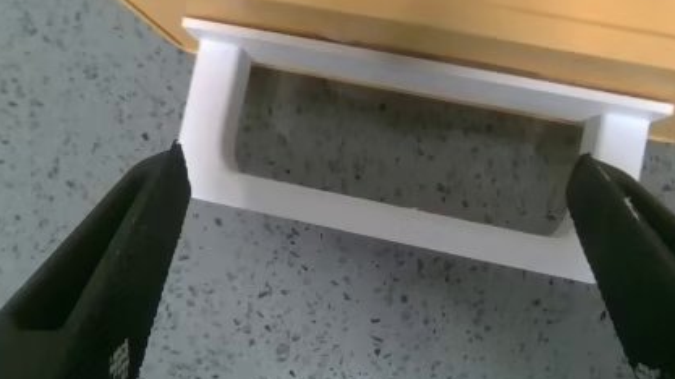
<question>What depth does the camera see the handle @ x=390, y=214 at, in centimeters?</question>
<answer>Around 16.8 centimeters.</answer>
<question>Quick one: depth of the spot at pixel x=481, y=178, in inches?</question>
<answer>Somewhere near 8.1 inches.</answer>
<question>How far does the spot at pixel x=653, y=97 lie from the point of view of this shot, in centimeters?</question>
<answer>14.9 centimeters or so.</answer>
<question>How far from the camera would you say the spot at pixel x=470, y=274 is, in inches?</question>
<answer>8.0 inches.</answer>
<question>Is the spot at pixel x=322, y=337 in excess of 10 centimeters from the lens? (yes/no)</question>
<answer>yes</answer>
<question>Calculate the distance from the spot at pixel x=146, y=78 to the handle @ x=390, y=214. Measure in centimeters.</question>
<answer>About 12.5 centimeters, straight-line.</answer>
